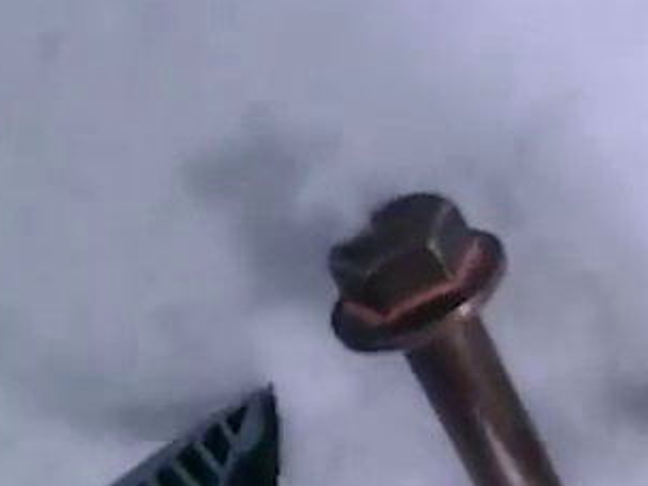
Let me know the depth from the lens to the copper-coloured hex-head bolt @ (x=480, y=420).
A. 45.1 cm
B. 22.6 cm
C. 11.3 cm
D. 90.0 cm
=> C. 11.3 cm
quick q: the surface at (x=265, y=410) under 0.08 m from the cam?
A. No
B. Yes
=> A. No
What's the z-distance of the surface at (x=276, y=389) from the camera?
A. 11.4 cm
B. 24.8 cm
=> A. 11.4 cm
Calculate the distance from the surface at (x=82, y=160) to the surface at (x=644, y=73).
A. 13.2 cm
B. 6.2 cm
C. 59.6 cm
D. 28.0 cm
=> B. 6.2 cm
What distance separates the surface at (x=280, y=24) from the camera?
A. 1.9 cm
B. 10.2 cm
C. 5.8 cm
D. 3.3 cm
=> B. 10.2 cm
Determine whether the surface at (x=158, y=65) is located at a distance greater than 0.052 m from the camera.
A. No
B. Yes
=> B. Yes
